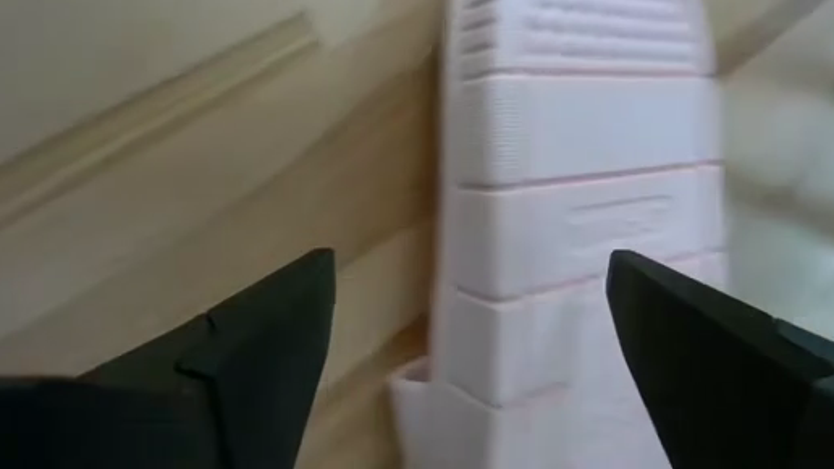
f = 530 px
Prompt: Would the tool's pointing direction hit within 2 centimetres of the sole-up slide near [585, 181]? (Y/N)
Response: N

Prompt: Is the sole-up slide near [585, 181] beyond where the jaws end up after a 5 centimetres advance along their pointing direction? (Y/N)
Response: N

